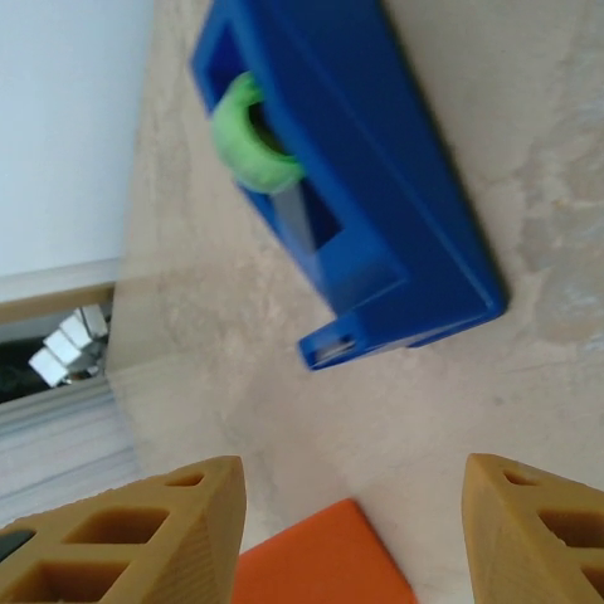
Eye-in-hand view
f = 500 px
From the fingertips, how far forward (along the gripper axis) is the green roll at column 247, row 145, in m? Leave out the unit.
0.108
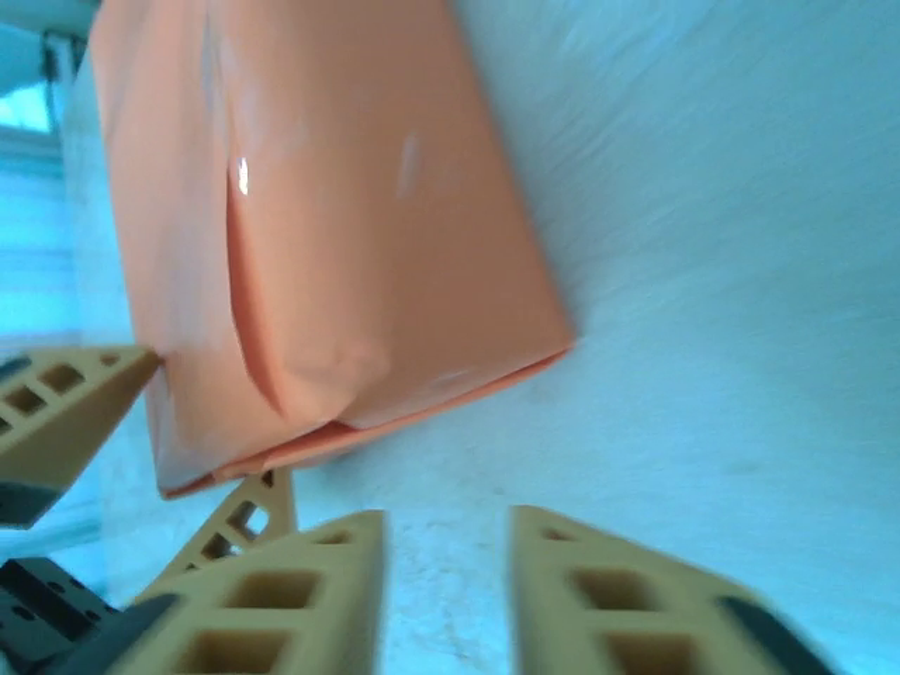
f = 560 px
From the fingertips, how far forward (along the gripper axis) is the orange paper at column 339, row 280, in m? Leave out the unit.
0.036
